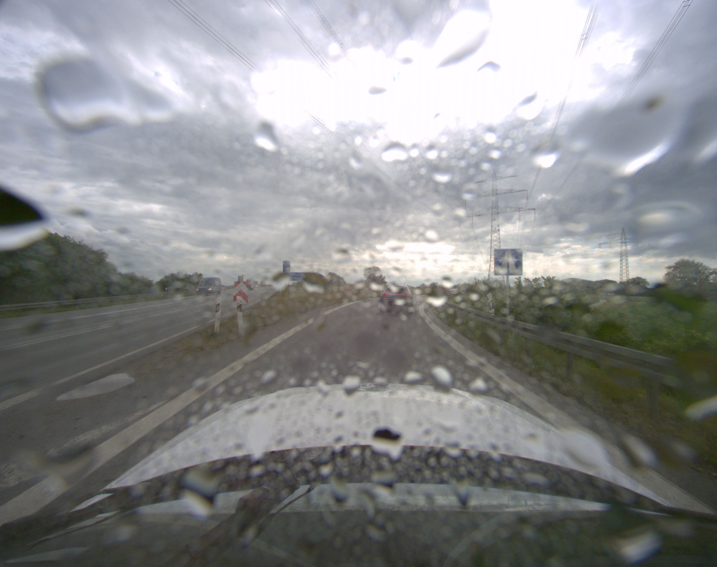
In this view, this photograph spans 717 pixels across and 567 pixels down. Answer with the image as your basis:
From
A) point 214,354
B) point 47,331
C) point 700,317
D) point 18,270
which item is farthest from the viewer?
point 700,317

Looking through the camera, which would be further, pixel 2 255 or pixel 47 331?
pixel 2 255

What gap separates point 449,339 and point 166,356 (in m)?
6.85

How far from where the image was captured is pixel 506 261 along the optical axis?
27.6 feet

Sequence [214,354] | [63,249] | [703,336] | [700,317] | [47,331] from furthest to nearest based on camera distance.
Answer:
[700,317]
[63,249]
[47,331]
[703,336]
[214,354]

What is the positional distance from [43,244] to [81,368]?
37407mm

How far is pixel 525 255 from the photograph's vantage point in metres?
8.42

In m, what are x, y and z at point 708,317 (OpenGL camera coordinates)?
(59.45, -6.06, -46.20)

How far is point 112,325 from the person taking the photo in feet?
34.2

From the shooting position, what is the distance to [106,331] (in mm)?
8971

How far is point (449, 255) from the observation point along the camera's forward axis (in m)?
8.87

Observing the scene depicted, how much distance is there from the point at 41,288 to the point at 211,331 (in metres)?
33.2

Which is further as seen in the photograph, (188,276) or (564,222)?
(188,276)

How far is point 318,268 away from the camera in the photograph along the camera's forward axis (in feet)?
76.2

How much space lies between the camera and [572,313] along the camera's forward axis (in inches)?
376

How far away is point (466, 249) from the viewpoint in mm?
8766

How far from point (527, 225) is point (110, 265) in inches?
2452

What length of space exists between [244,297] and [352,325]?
3.83 meters

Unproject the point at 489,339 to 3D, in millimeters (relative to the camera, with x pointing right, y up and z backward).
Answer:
(3597, -1612, -7672)

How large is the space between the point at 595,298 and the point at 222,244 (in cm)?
1394

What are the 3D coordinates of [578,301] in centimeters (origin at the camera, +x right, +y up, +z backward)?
(785, -72, -980)

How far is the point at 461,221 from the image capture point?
28.5 feet
